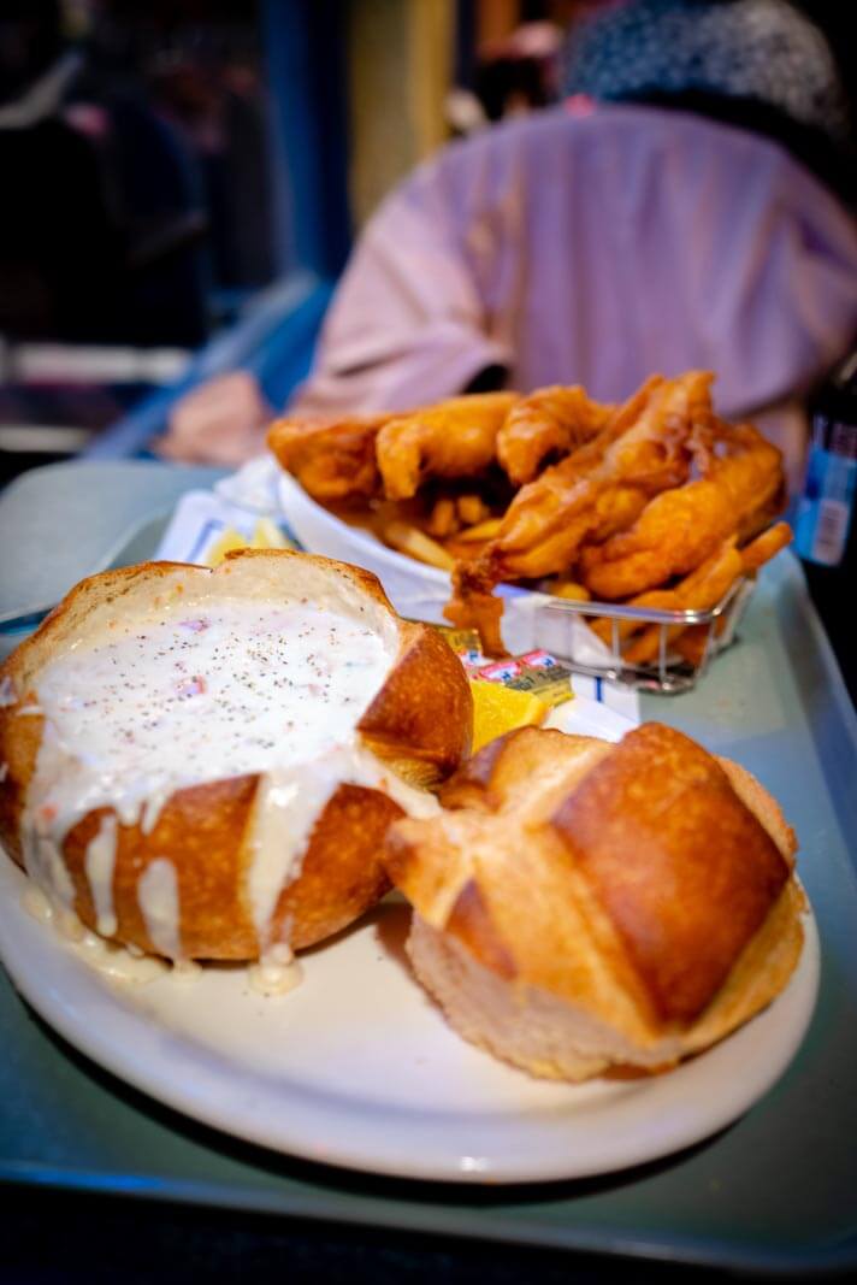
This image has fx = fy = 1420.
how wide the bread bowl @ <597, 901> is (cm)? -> To grasp the bread bowl @ <597, 901>, the gripper must open about 11.1 cm.
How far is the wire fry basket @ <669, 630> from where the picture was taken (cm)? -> The depth of the wire fry basket @ <669, 630> is 55.8 cm.
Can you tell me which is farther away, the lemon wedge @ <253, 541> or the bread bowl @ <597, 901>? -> As for the lemon wedge @ <253, 541> and the bread bowl @ <597, 901>, the farther away is the lemon wedge.
